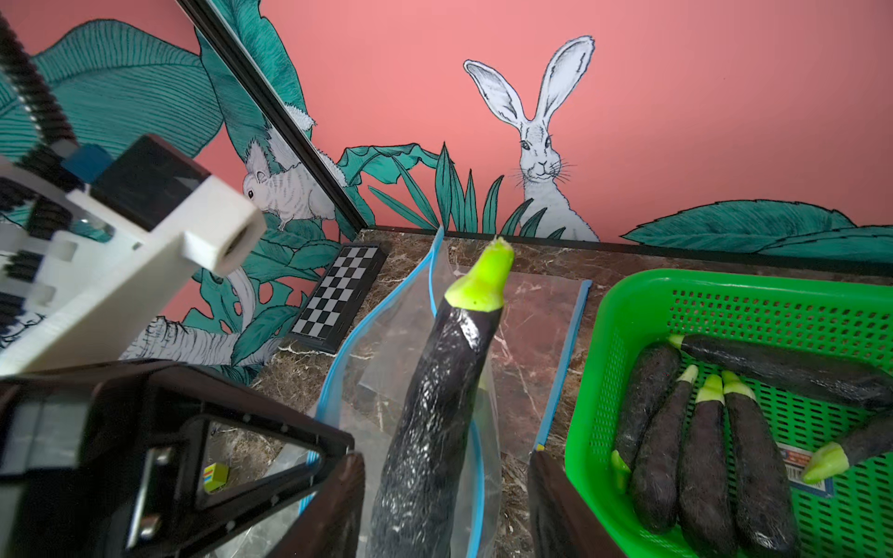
In image space, the end effector points at the dark eggplant at <705, 508> after moving down.
The left-right offset of the dark eggplant at <705, 508> with respect to the end effector is 225 mm to the right.
The forward offset of the dark eggplant at <705, 508> from the gripper's fingertips along the approach axis is 100 mm.
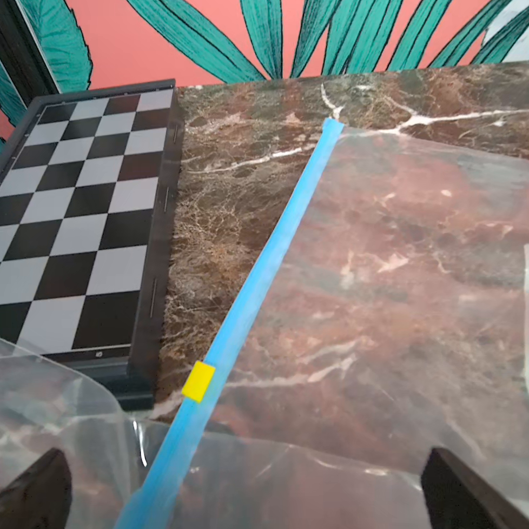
In image space, the end effector points at the blue zipper strip at <147, 511> after moving down.
The left-right offset of the blue zipper strip at <147, 511> with respect to the end effector is 40 mm to the left.
The forward offset of the blue zipper strip at <147, 511> from the gripper's fingertips along the approach axis is 29 mm.
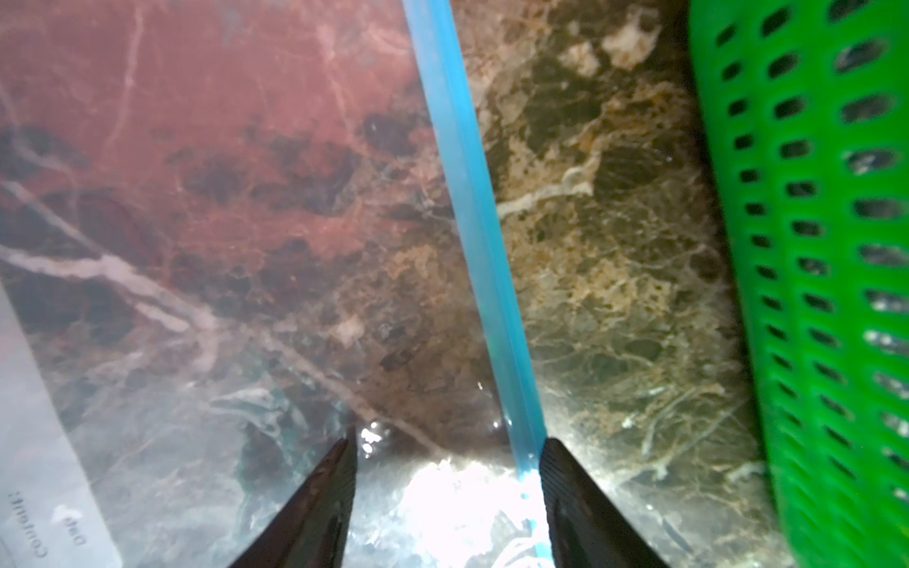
In image space, the end effector points at the green basket at <800, 66> after moving up.
The left-right offset of the green basket at <800, 66> with respect to the end effector is 62 mm to the right.
